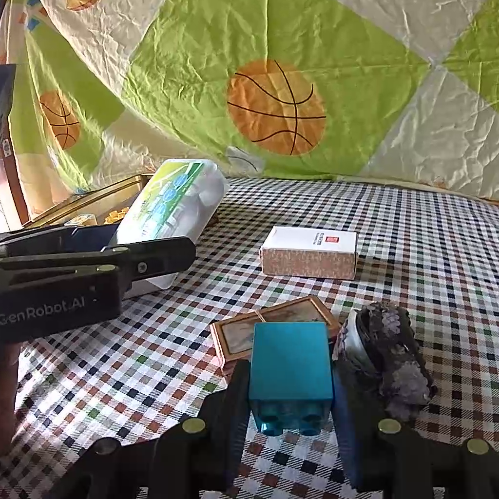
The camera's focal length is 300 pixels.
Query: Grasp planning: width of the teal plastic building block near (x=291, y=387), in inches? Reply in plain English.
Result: In reality, the teal plastic building block near (x=291, y=387) is 1.2 in wide.
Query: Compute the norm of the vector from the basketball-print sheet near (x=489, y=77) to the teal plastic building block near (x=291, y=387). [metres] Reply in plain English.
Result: Between the basketball-print sheet near (x=489, y=77) and the teal plastic building block near (x=291, y=387), the distance is 0.478 m.
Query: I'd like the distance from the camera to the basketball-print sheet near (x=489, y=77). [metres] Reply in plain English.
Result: Seen from the camera, the basketball-print sheet near (x=489, y=77) lies at a depth of 0.273 m.
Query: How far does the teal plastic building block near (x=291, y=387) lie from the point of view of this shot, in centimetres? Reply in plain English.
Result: From the lens, the teal plastic building block near (x=291, y=387) is about 10.4 cm away.
